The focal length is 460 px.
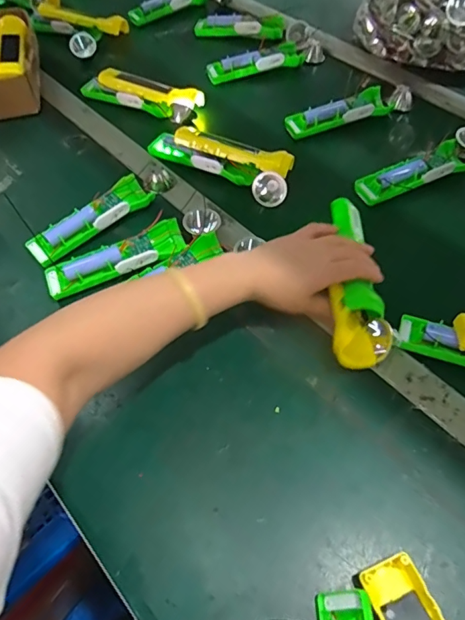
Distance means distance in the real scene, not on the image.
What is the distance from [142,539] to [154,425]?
0.098 metres

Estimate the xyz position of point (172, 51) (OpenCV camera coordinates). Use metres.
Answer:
(-0.124, -0.535, 0.947)

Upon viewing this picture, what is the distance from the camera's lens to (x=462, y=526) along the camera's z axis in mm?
377

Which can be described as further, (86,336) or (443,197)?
(443,197)

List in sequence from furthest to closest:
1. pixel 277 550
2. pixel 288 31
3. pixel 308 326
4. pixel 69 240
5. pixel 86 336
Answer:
pixel 288 31, pixel 69 240, pixel 308 326, pixel 277 550, pixel 86 336

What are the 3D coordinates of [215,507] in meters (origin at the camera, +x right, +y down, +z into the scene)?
(-0.015, 0.169, 0.394)

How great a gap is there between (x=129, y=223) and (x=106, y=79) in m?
0.284

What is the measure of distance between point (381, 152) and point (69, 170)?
0.540m

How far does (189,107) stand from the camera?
0.690 metres

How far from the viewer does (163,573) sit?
0.369m

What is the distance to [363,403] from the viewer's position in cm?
44.1

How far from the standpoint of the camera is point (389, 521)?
1.267ft

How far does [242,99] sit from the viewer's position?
0.809m

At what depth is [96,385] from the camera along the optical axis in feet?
1.171

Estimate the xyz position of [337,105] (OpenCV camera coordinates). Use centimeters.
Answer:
(15.4, -30.0, 67.3)

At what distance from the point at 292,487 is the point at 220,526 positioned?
70 millimetres

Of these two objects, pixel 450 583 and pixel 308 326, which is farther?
pixel 308 326

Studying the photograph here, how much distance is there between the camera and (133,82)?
0.714m

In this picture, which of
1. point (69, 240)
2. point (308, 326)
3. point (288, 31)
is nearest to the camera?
point (308, 326)

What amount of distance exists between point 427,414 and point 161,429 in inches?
9.90

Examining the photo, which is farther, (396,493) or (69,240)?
(69,240)

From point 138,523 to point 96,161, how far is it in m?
0.502

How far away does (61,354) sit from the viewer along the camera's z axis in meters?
0.330
